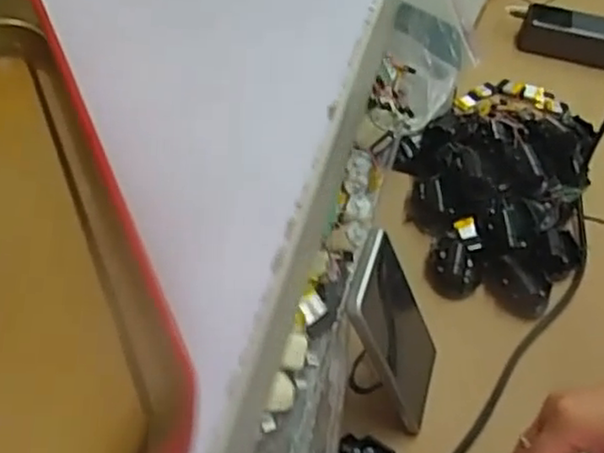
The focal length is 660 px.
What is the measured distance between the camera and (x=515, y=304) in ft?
2.140

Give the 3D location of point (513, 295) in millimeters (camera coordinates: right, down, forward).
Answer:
(196, 60, 655)

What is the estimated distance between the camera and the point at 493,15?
93.2 cm

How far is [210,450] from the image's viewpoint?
0.081 metres

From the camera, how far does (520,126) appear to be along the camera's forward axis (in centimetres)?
73.3

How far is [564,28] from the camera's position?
893 millimetres

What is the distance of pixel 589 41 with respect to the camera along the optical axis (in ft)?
2.928

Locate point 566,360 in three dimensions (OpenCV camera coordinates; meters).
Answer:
(0.286, 0.140, 0.777)

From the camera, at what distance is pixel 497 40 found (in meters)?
0.925

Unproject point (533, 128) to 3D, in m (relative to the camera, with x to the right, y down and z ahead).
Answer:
(0.250, -0.110, 0.734)

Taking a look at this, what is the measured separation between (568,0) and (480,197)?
2.013 ft

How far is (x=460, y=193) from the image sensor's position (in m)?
0.684

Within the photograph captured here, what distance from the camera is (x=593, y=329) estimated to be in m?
0.771
